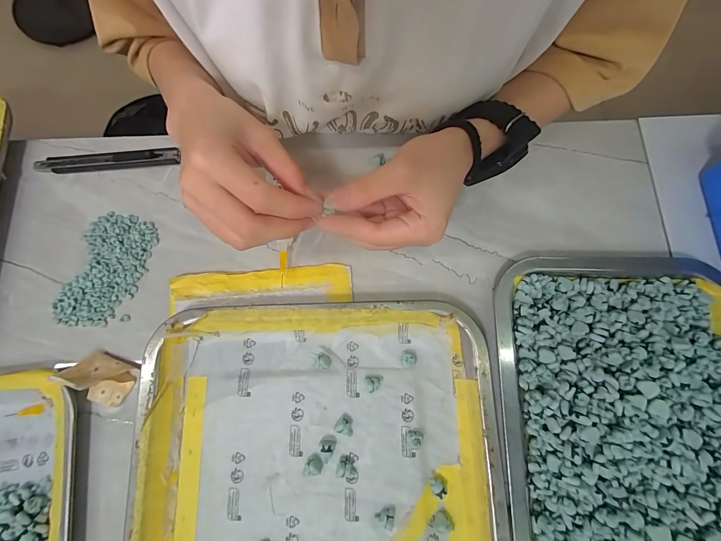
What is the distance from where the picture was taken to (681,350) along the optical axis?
244 millimetres

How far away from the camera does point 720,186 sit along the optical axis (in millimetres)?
279

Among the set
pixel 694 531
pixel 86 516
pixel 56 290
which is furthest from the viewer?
pixel 56 290

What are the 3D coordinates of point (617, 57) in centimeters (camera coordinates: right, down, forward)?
(20.2, -16.7, 25.6)

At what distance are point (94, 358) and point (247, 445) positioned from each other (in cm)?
14.5

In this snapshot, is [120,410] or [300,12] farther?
[120,410]

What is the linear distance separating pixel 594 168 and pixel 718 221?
0.109 m

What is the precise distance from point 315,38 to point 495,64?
11.8cm

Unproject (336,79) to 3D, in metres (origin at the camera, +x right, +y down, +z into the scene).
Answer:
(-0.016, -0.126, 0.215)

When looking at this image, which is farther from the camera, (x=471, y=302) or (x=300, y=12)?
(x=471, y=302)

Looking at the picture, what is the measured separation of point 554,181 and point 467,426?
23.4cm

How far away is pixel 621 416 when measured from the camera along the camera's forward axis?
0.228 m

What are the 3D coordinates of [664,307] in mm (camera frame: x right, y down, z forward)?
(241, 30, 259)

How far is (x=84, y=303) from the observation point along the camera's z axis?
0.923ft

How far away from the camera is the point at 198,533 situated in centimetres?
24.4

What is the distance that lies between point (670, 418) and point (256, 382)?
0.302m

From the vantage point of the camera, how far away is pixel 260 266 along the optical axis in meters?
0.290

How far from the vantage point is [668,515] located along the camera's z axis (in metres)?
0.215

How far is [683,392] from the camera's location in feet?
0.773

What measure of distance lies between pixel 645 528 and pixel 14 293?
20.49 inches

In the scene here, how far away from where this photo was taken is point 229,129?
19.6 cm

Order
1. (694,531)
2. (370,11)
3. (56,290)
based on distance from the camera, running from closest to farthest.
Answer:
(370,11)
(694,531)
(56,290)

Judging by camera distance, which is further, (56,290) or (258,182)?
(56,290)
